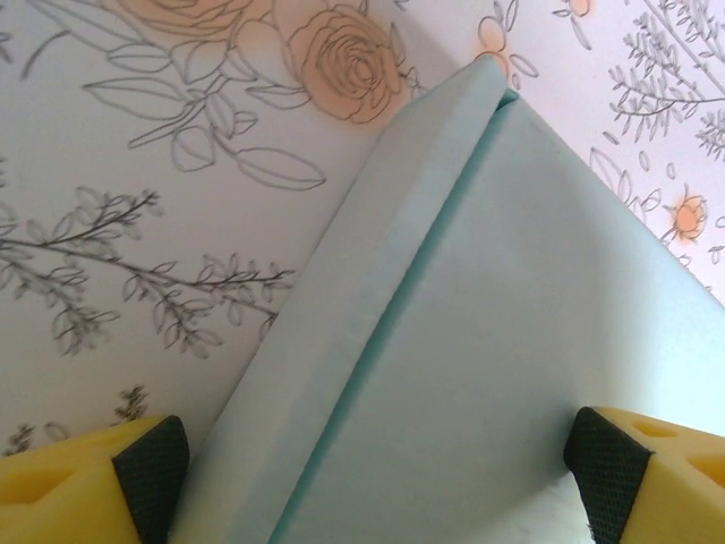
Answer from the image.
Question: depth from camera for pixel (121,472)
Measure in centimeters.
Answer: Around 7.2 cm.

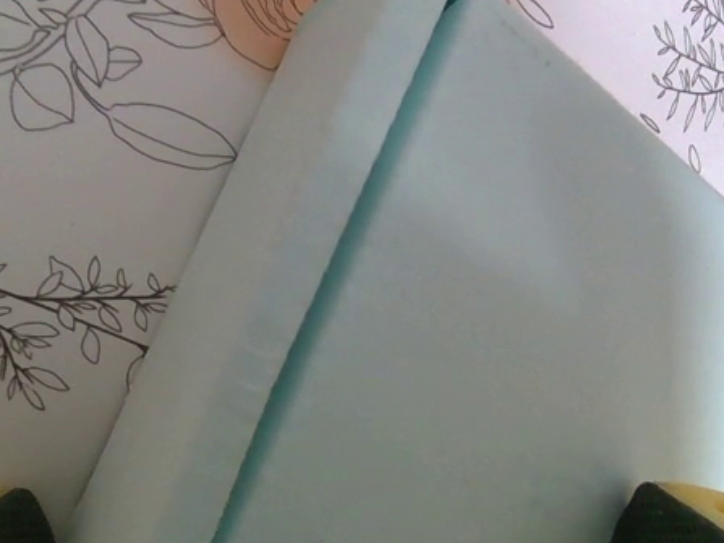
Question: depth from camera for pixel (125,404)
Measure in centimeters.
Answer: Around 9.3 cm.

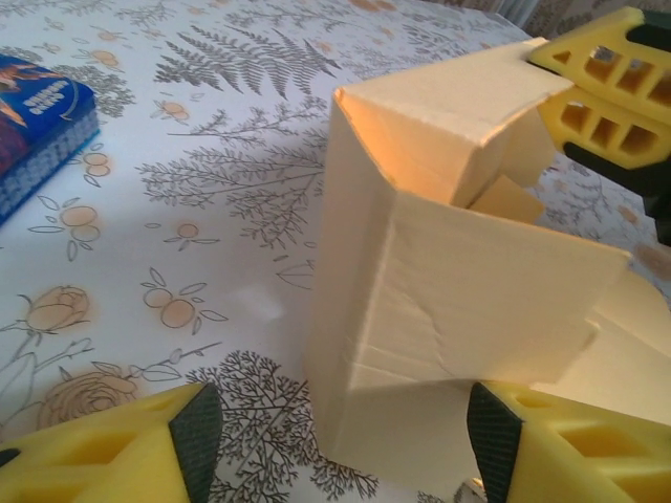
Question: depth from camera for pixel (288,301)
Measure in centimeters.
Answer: Around 17.5 cm.

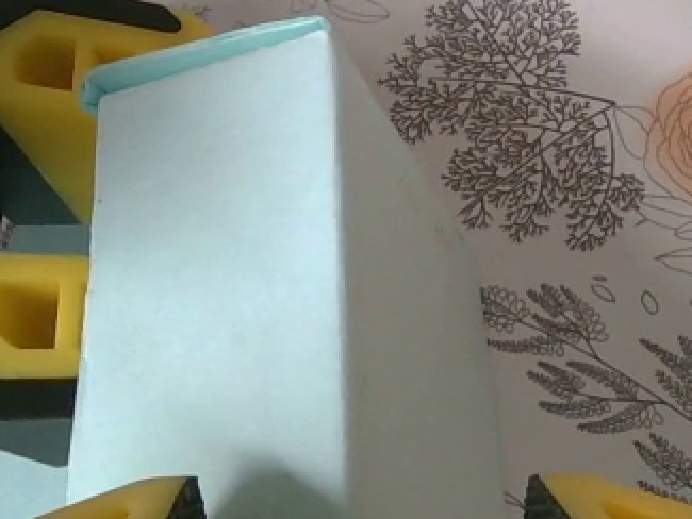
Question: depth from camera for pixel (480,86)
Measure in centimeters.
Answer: Around 21.9 cm.

